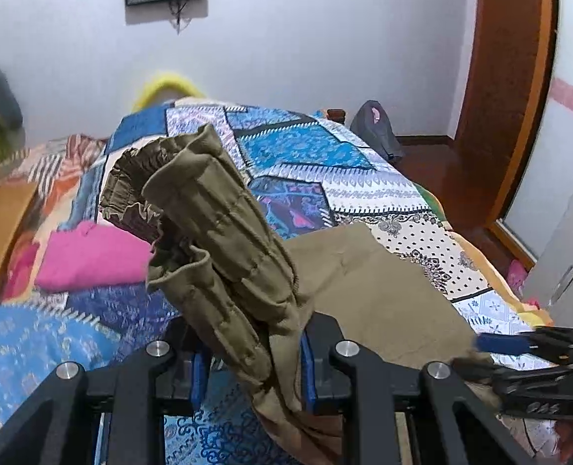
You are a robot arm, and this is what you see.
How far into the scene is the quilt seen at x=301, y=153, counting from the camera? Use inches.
25
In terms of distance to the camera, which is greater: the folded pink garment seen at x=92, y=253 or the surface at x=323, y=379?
folded pink garment seen at x=92, y=253
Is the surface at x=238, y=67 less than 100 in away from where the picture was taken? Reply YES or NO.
YES.
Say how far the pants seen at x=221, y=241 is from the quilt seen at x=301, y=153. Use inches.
22
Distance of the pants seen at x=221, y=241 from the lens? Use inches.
3
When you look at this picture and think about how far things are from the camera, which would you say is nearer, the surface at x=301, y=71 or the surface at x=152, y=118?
surface at x=152, y=118
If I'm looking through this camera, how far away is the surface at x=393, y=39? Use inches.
62
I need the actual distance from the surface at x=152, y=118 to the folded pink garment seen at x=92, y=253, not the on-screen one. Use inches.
20
